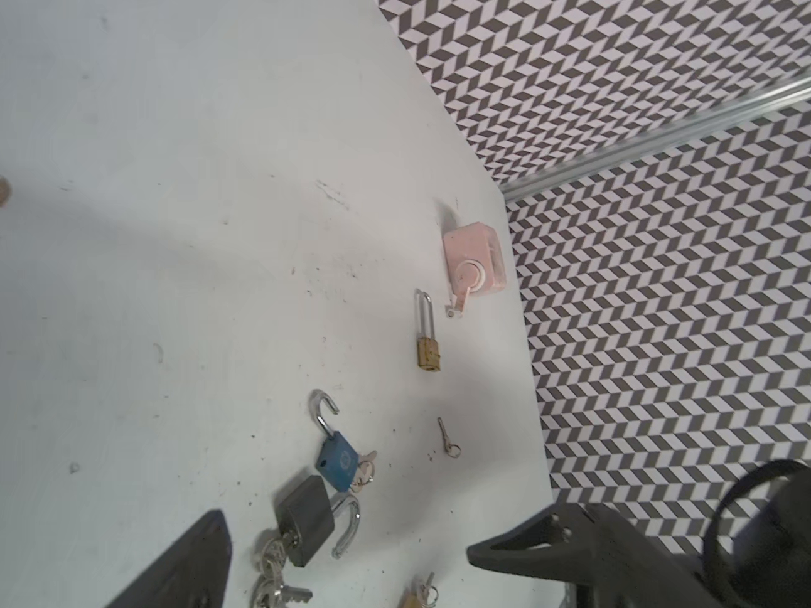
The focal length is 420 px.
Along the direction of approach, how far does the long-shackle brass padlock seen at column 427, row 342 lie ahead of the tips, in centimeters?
27.7 cm.
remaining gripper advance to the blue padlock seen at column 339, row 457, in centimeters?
12.7 cm.
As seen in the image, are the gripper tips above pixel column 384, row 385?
No.
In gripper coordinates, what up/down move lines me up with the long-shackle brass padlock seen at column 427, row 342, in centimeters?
13.3 cm down.
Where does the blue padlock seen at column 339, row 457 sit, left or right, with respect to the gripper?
Left.
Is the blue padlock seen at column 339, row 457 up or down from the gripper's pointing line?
Down.
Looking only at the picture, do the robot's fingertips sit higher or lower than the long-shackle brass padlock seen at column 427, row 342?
Lower.
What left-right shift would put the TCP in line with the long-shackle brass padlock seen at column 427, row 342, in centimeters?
2.5 cm to the right.
